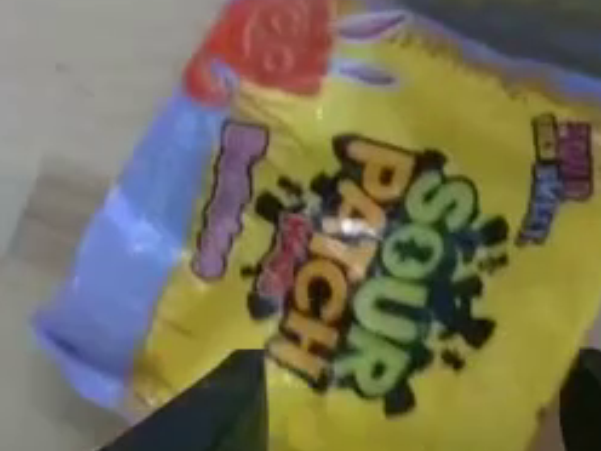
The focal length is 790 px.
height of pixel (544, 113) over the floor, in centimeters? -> 2.0
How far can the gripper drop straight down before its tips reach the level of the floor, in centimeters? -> 2.8
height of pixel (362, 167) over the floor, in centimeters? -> 1.7
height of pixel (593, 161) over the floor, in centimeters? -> 2.4
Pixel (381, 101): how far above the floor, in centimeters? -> 1.5
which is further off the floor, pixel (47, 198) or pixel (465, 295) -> pixel (465, 295)
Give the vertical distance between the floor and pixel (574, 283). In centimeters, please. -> 2.6
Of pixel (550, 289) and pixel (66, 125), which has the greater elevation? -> pixel (550, 289)
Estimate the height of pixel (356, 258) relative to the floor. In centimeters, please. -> 1.9
